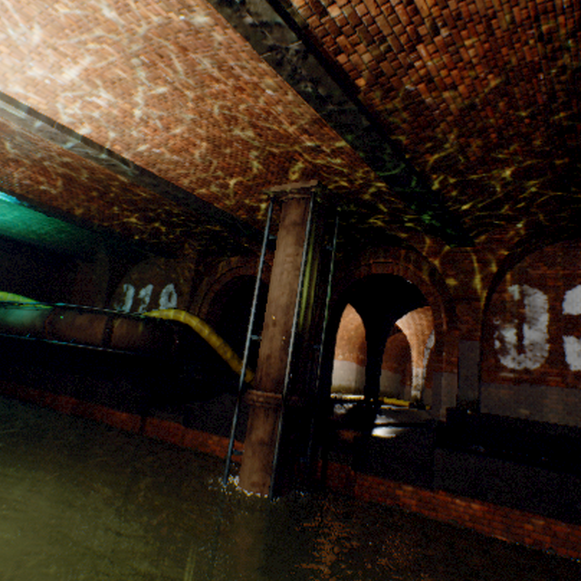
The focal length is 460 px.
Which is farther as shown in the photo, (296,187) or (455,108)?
(296,187)

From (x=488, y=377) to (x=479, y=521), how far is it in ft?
11.1

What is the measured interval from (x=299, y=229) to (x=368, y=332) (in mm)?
9614

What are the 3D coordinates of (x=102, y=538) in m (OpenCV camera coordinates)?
(-5.05, 6.59, 13.48)

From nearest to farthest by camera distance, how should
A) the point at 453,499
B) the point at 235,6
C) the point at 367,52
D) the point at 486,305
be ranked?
1. the point at 235,6
2. the point at 367,52
3. the point at 453,499
4. the point at 486,305

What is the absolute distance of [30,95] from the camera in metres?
7.02

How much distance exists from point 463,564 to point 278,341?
4924mm

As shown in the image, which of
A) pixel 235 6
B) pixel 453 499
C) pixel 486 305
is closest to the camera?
pixel 235 6

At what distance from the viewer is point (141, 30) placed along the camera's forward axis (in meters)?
5.52

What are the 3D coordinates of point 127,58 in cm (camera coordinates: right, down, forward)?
(-227, -326, 616)

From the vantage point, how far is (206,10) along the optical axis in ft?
15.4

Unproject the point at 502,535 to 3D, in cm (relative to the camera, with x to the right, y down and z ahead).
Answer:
(355, 402, 806)

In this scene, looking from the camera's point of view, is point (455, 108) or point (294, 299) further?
point (294, 299)

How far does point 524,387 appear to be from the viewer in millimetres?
10282

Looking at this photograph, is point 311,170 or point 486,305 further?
point 486,305

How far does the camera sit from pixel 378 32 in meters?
4.73

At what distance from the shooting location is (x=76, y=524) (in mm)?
14214

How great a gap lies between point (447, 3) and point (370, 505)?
8.69m

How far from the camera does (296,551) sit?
9.05 m

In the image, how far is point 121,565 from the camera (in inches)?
500

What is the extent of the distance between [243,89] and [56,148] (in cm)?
518

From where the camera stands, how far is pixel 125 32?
5608 mm

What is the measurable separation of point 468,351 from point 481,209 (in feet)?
11.9
